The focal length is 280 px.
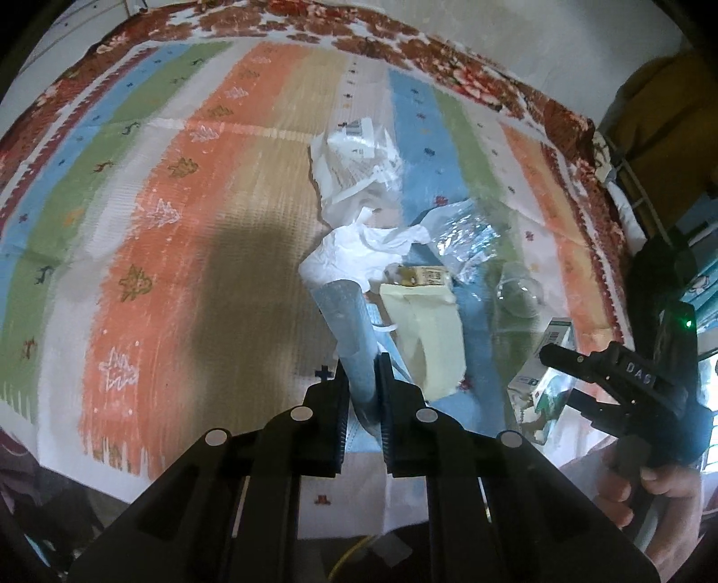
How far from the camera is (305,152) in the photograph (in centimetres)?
31.2

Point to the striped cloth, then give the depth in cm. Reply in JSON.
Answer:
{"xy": [180, 224], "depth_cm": 22.9}

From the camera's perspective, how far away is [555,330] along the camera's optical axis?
0.201m

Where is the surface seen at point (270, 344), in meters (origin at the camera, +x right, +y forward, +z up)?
(-0.078, 0.221, -0.040)

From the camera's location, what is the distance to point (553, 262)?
41.9 centimetres

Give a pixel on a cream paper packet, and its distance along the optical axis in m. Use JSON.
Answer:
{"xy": [426, 323], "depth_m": 0.219}

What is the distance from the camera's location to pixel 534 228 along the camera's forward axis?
1.418 feet

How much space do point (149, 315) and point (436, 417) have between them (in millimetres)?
242

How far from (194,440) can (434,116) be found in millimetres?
630

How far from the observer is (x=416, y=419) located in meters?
0.074

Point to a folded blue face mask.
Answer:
[350,323]

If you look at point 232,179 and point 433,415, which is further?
point 232,179

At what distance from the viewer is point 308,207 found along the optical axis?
11.16 inches

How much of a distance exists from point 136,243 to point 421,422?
0.959ft

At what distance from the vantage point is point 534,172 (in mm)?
541

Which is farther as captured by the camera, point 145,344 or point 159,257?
point 159,257

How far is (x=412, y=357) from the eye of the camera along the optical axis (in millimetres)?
218

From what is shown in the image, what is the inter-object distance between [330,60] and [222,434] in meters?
0.680

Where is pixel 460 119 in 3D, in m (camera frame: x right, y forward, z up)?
(0.222, 0.506, 0.406)

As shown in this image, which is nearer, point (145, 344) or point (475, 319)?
point (145, 344)
